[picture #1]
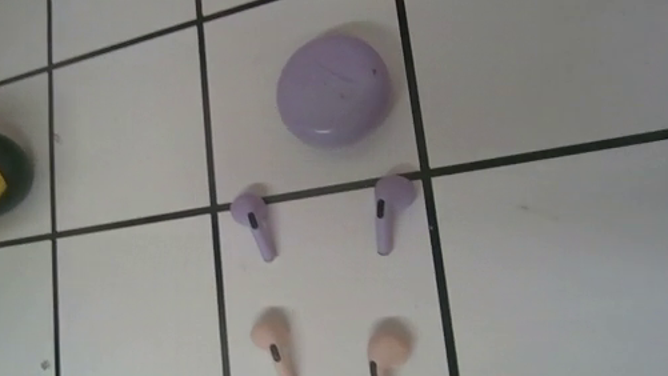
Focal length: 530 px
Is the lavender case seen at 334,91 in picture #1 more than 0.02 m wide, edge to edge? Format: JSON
{"result": true}
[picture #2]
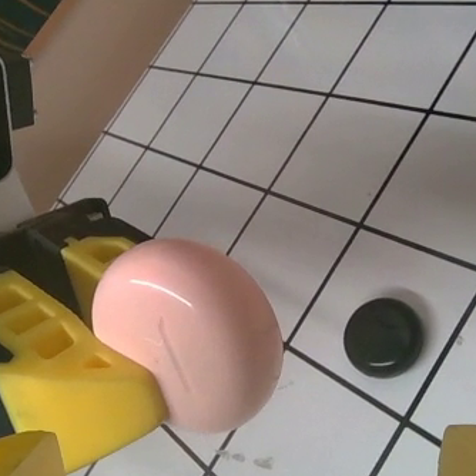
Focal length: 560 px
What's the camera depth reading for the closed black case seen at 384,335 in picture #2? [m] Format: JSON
{"result_m": 0.335}
